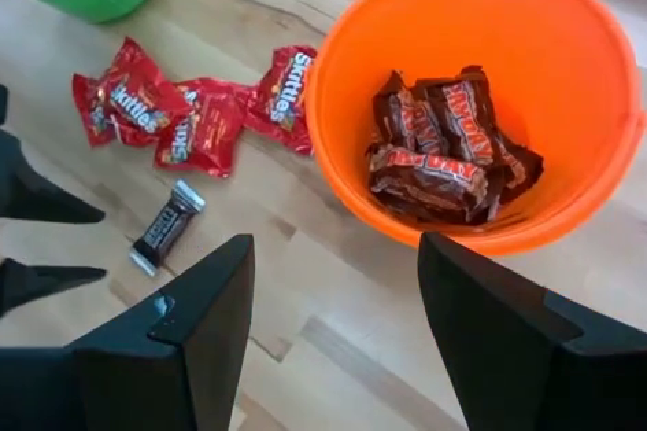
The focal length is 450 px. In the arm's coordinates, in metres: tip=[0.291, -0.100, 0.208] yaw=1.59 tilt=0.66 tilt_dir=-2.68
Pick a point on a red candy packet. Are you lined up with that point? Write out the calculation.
Red candy packet: at (274, 106)
Spot straight below the gripper: (419, 272)
Error right in the picture ≈ -0.101 m
Error up in the picture ≈ 0.127 m
Picture right, in the arm's axes = (cos(yaw), sin(yaw)) = (cos(1.59), sin(1.59)) = (-0.019, 1.000)
Picture up, in the arm's axes = (-sin(yaw), cos(yaw)) = (-1.000, -0.019)
Move = error right · picture right + error up · picture up = -0.101 · (-0.019, 1.000) + 0.127 · (-1.000, -0.019) = (-0.125, -0.103) m
Target = tip + move = (0.291, -0.100) + (-0.125, -0.103) = (0.166, -0.203) m
Length of the move = √((-0.125)² + (-0.103)²) = 0.162 m
Lined up (within 0.02 m)? 0.162 ≥ 0.02, so no
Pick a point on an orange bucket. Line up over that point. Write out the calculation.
Orange bucket: at (485, 10)
Spot straight below the gripper: (419, 272)
Error right in the picture ≈ 0.051 m
Error up in the picture ≈ 0.137 m
Picture right, in the arm's axes = (cos(yaw), sin(yaw)) = (cos(1.59), sin(1.59)) = (-0.019, 1.000)
Picture up, in the arm's axes = (-sin(yaw), cos(yaw)) = (-1.000, -0.019)
Move = error right · picture right + error up · picture up = 0.051 · (-0.019, 1.000) + 0.137 · (-1.000, -0.019) = (-0.138, 0.048) m
Target = tip + move = (0.291, -0.100) + (-0.138, 0.048) = (0.153, -0.052) m
Length of the move = √((-0.138)² + 0.048²) = 0.146 m
Lined up before moving (within 0.02 m)? 0.146 ≥ 0.02, so no
